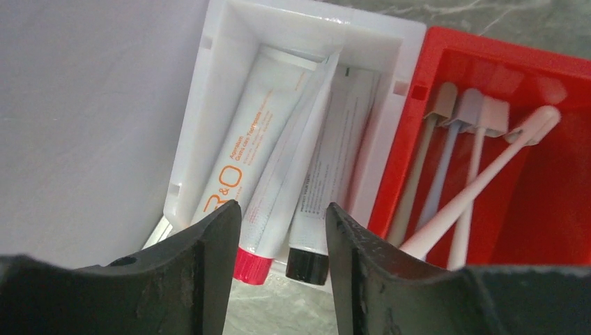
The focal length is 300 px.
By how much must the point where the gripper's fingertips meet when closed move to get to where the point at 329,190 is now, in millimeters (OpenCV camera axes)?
(28, -4, 45)

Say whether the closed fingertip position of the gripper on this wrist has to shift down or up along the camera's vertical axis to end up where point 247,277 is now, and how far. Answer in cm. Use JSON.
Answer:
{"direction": "down", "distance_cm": 5.0}

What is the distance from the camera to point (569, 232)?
0.17 meters

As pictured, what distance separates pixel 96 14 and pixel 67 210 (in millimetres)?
115

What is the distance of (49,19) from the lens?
0.11 m

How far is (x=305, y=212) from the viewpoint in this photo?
193mm

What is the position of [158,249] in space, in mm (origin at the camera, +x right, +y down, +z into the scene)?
(-38, 22, 84)

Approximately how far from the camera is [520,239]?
206 millimetres

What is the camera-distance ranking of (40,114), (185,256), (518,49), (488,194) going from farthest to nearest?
(488,194), (518,49), (40,114), (185,256)

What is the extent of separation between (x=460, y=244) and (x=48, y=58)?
23.4 cm

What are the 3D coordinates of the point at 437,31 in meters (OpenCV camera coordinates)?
(0.072, -0.070, 0.151)

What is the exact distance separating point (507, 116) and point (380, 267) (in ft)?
0.66

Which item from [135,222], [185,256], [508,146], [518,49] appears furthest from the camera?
[135,222]

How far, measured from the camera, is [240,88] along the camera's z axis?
8.65 inches

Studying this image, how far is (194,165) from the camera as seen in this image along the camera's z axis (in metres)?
0.18

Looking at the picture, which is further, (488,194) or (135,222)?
(135,222)

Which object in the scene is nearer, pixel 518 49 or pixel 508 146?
pixel 518 49

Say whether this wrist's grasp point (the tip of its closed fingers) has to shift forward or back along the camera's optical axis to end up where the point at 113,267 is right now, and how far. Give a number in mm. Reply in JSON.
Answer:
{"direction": "back", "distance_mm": 82}

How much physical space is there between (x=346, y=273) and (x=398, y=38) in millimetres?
127

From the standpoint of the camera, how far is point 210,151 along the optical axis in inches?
7.83

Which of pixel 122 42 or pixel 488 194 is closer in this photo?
pixel 122 42

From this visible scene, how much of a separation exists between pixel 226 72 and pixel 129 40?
0.06 m

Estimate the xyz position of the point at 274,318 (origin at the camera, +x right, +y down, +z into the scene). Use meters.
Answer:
(-0.018, 0.131, 0.263)

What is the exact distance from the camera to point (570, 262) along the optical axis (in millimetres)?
164

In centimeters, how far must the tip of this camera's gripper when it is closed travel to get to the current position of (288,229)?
5.2

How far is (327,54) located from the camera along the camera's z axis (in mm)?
205

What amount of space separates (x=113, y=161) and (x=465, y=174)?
0.24m
